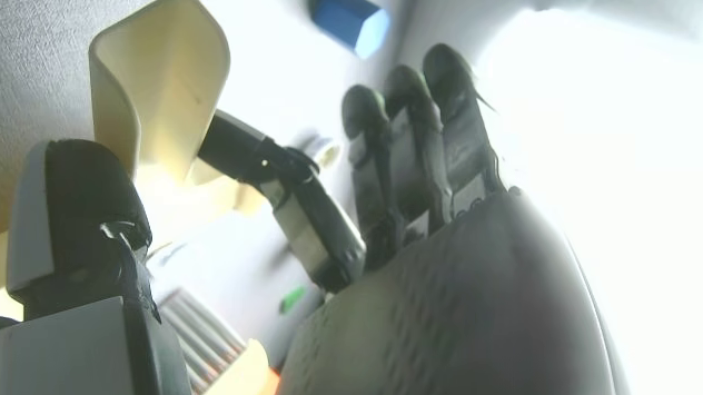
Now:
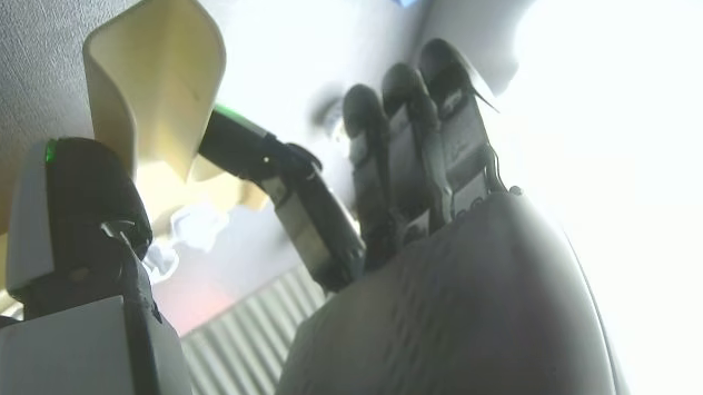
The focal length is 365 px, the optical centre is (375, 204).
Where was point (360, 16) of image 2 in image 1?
[328, 64]
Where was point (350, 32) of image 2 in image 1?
[320, 80]
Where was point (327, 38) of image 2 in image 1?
[296, 87]
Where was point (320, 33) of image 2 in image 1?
[289, 85]
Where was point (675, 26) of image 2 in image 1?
[623, 62]
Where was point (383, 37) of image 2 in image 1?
[354, 79]
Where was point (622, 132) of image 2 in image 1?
[587, 159]
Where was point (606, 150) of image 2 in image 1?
[575, 176]
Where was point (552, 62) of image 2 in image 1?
[515, 96]
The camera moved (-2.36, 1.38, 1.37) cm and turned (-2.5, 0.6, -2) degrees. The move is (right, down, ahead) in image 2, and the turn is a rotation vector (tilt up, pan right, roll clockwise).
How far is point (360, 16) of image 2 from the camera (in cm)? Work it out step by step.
Same point in image 1: (328, 64)
Lens distortion: small
Corrected for the turn = (328, 64) rotated by (2.5, -0.6, 2) degrees = (329, 44)
Parallax in x = 329 − 360 = -31 px
Pixels from centre = 329 − 375 = -46 px
Depth = (focal length × move right − pixels from centre × move ahead) / parallax = (365 × (-2.36) − (-46) × 1.37) / (-31) = (-861.4 − (-63.02)) / (-31) = -798.38 / (-31) = 25.8 cm
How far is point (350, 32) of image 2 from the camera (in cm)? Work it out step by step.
Same point in image 1: (320, 80)
Lens distortion: small
Corrected for the turn = (320, 80) rotated by (2.5, -0.6, 2) degrees = (320, 60)
Parallax in x = 320 − 350 = -30 px
Pixels from centre = 320 − 375 = -55 px
Depth = (focal length × move right − pixels from centre × move ahead) / parallax = (365 × (-2.36) − (-55) × 1.37) / (-30) = (-861.4 − (-75.35)) / (-30) = -786.05 / (-30) = 26.2 cm
